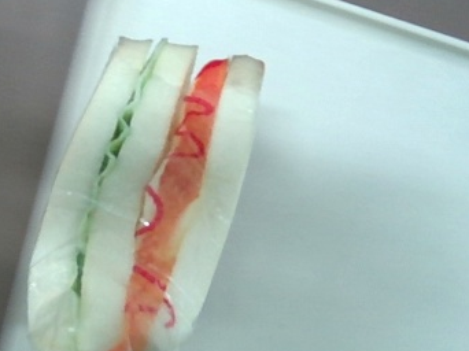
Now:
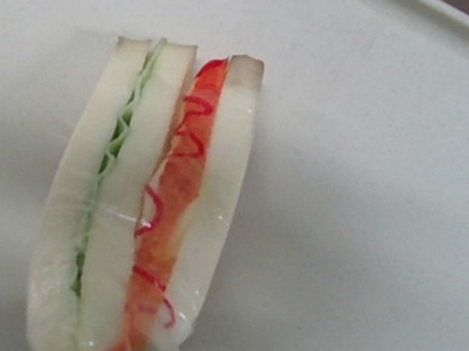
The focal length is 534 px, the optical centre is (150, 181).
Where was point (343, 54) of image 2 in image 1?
out of view
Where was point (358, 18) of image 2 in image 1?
out of view
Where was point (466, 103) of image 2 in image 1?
out of view
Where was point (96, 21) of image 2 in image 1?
[351, 135]
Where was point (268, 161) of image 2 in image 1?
out of view
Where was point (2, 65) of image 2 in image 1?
[282, 173]
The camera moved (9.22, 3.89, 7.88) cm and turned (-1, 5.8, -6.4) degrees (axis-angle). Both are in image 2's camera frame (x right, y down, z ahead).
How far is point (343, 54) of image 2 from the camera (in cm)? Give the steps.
In image 1: out of view, so can't triangulate
Depth ≈ 19.1 cm
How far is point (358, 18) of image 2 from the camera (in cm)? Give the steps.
In image 1: out of view, so can't triangulate
Depth ≈ 18.8 cm
